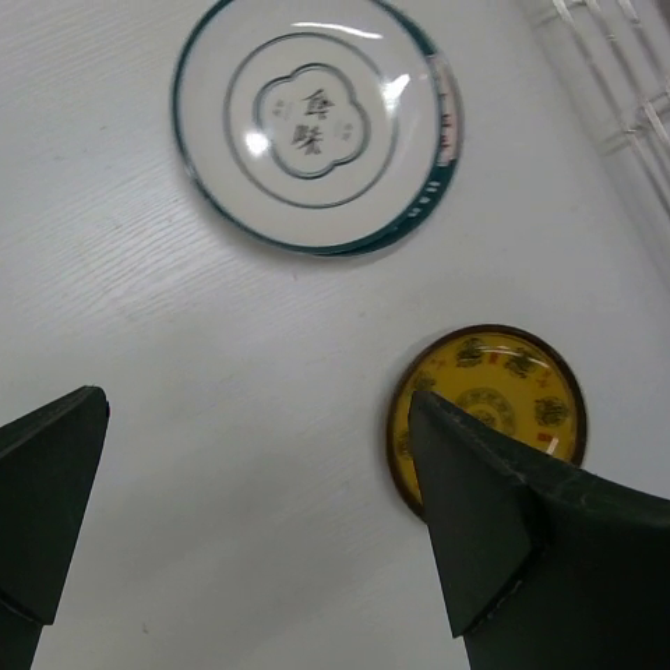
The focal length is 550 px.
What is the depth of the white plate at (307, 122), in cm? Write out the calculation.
True size ~ 18.8 cm
Opposite edges: (175, 127), (454, 127)
Size in pixels = 454 - 175 = 279 px
Depth = focal length * true size / size in pixels = 550 * 18.8 / 279 = 37.1 cm
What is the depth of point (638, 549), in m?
0.054
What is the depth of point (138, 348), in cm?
37.1
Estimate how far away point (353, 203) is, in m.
0.370
